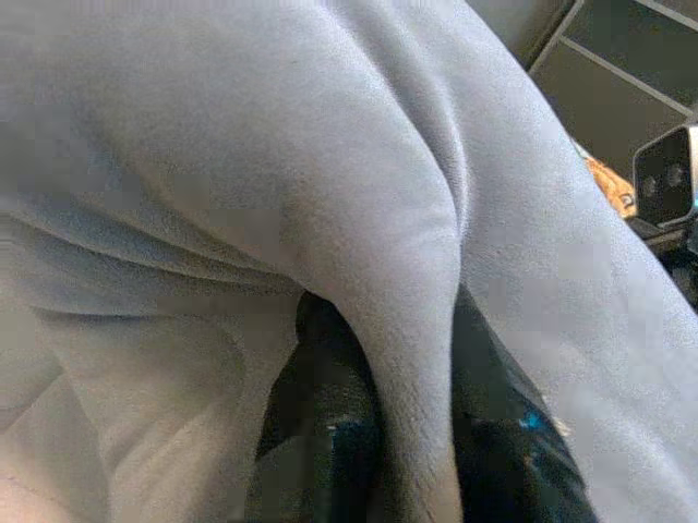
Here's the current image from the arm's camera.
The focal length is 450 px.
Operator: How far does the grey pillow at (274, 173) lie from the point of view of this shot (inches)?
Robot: ~2.5 inches
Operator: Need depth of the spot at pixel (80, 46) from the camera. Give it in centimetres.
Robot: ~6.3 centimetres
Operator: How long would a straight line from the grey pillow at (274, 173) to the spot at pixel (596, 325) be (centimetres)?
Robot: ~8.5 centimetres
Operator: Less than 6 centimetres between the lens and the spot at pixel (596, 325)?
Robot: no
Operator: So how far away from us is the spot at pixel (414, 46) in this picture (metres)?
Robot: ~0.085 metres
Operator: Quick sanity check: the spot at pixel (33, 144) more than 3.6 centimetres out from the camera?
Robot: yes
